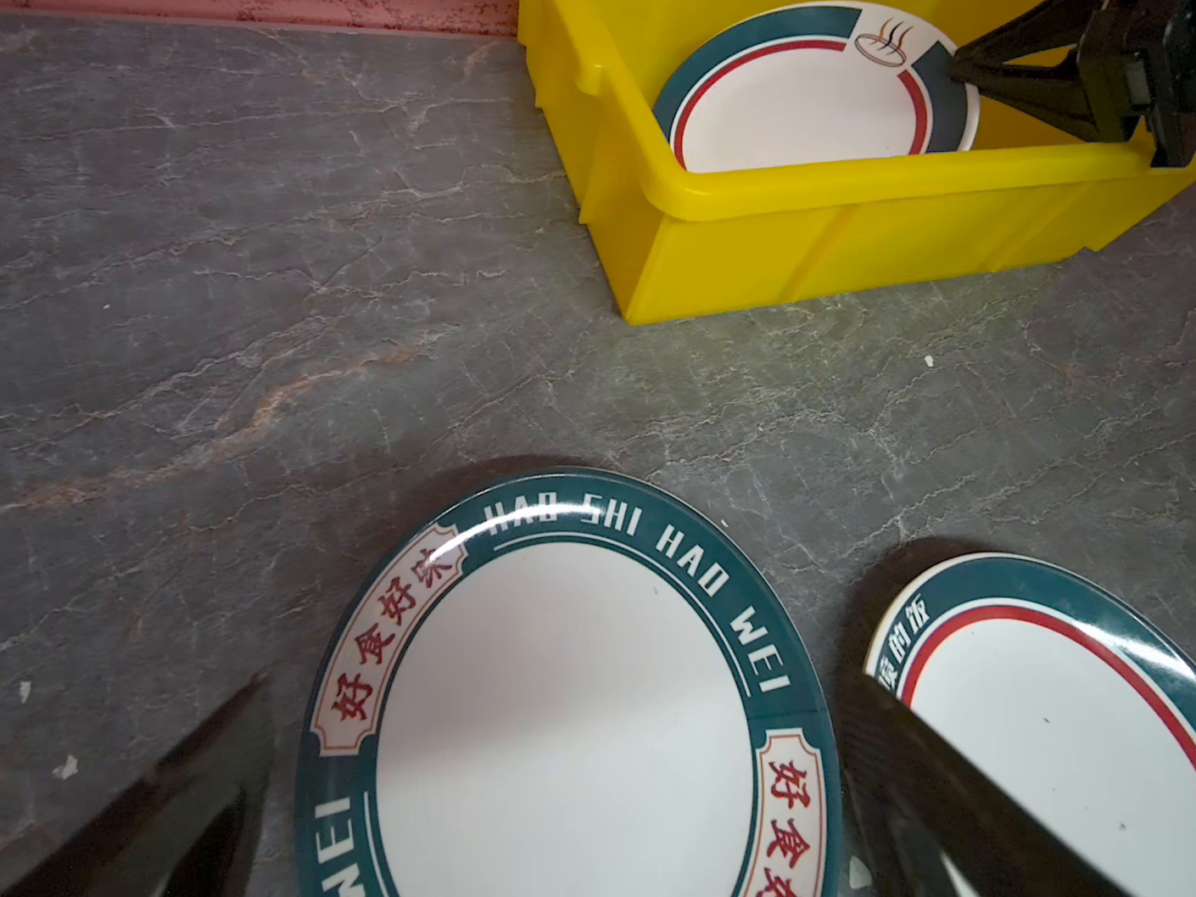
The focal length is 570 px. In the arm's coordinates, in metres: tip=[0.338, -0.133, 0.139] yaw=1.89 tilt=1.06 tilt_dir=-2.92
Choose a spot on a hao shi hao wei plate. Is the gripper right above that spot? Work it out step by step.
Hao shi hao wei plate: at (567, 729)
Spot straight below the gripper: (499, 749)
Error right in the picture ~ 0.024 m
Error up in the picture ~ 0.006 m
Picture right, in the arm's axes = (cos(yaw), sin(yaw)) = (cos(1.89), sin(1.89)) = (-0.314, 0.949)
Picture up, in the arm's axes = (-sin(yaw), cos(yaw)) = (-0.949, -0.314)
Move = error right * picture right + error up * picture up = 0.024 * (-0.314, 0.949) + 0.006 * (-0.949, -0.314) = (-0.013, 0.021) m
New position = tip + move = (0.338, -0.133) + (-0.013, 0.021) = (0.325, -0.112) m
Distance to move = sqrt((-0.013)**2 + 0.021**2) = 0.025 m
Lined up (within 0.02 m)? 0.025 >= 0.02, so no
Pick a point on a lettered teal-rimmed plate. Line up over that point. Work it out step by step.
Lettered teal-rimmed plate: at (821, 81)
Spot straight below the gripper: (499, 749)
Error right in the picture ~ 0.170 m
Error up in the picture ~ 0.317 m
Picture right, in the arm's axes = (cos(yaw), sin(yaw)) = (cos(1.89), sin(1.89)) = (-0.314, 0.949)
Picture up, in the arm's axes = (-sin(yaw), cos(yaw)) = (-0.949, -0.314)
Move = error right * picture right + error up * picture up = 0.170 * (-0.314, 0.949) + 0.317 * (-0.949, -0.314) = (-0.354, 0.062) m
New position = tip + move = (0.338, -0.133) + (-0.354, 0.062) = (-0.016, -0.071) m
Distance to move = sqrt((-0.354)**2 + 0.062**2) = 0.359 m
Lined up already (within 0.02 m)? 0.359 >= 0.02, so no
